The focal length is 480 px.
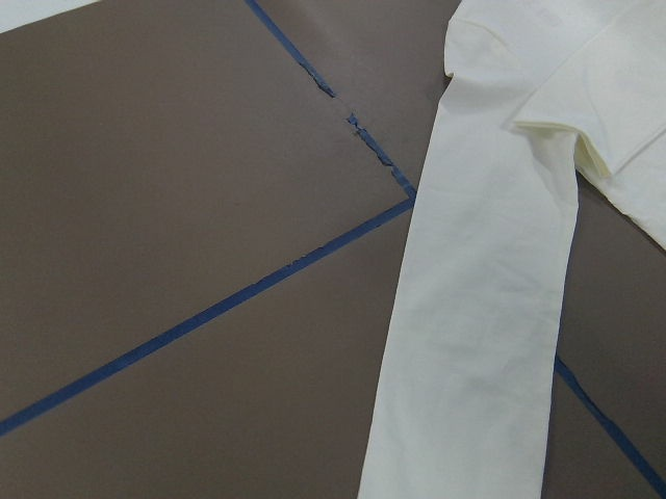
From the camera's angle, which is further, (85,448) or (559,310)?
(559,310)

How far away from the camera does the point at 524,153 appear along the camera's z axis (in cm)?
47.5

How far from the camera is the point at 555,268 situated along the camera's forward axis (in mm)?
418

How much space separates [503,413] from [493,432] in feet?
0.054

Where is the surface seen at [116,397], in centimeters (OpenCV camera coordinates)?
(-15.9, 10.6, 35.3)

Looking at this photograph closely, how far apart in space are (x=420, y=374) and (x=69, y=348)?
10.56 inches

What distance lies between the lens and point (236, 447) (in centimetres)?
34.2

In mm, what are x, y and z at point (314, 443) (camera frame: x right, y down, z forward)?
(-13, 137, 346)

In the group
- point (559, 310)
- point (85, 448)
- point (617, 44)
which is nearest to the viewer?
point (85, 448)

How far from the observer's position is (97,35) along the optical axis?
0.517 m

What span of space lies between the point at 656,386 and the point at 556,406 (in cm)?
8.5

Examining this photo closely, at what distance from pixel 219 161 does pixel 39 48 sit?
0.245m

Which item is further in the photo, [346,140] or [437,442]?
[346,140]

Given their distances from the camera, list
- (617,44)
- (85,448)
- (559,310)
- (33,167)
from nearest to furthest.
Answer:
(85,448)
(559,310)
(33,167)
(617,44)

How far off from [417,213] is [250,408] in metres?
0.218

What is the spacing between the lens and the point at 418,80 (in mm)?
513

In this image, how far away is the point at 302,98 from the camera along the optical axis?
19.40 inches

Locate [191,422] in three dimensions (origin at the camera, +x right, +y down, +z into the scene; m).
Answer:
(-0.102, 0.123, 0.348)

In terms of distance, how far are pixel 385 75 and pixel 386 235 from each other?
0.636ft

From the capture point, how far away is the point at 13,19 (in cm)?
52.0

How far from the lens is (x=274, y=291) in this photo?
39.7 cm

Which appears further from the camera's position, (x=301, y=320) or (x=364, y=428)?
(x=301, y=320)

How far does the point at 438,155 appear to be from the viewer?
467 millimetres
